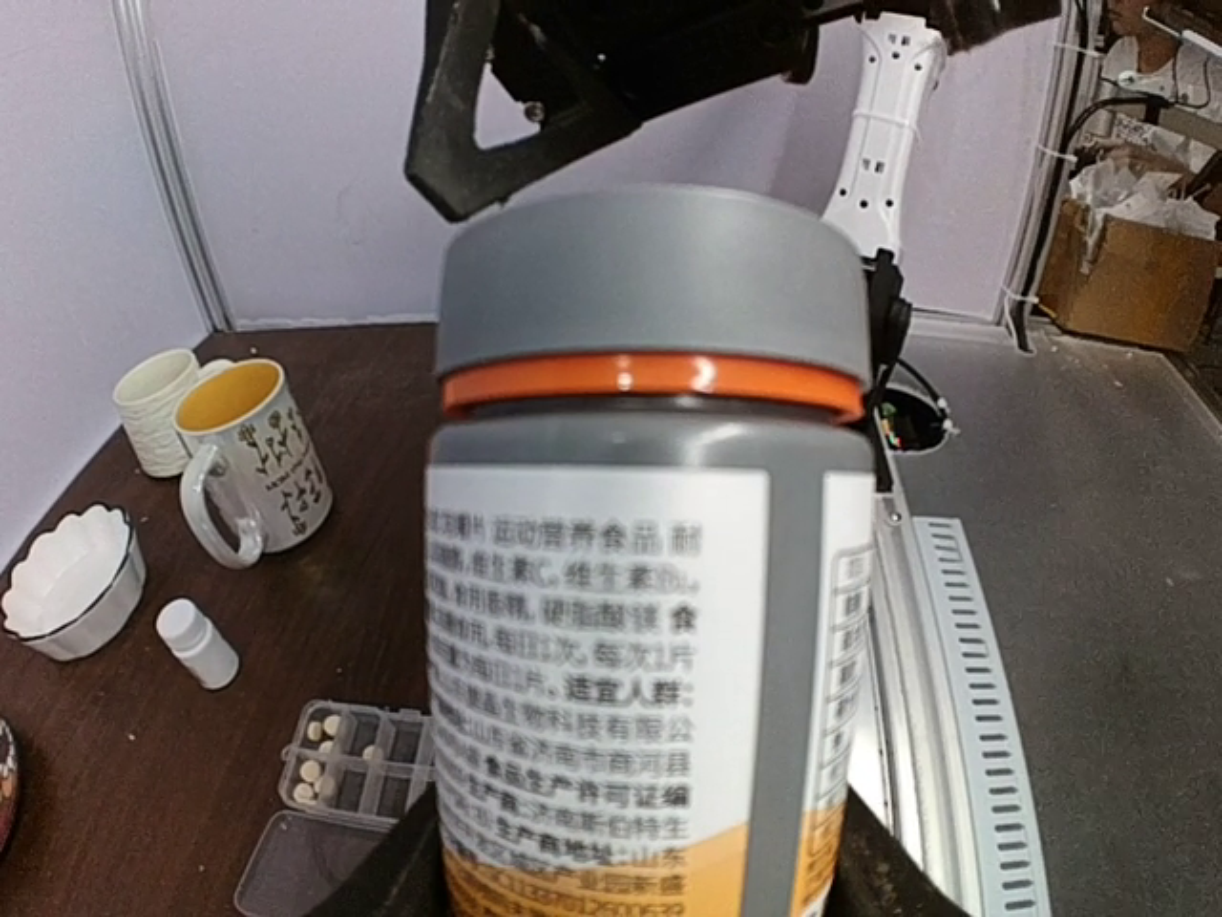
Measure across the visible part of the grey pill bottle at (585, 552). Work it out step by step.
Physical size ≈ 4.4 cm
Opposite edges: (426, 552), (869, 552)
Apparent size = 869 - 426 = 443 px
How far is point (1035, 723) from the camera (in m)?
0.31
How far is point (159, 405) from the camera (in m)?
0.46
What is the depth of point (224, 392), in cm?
40.3
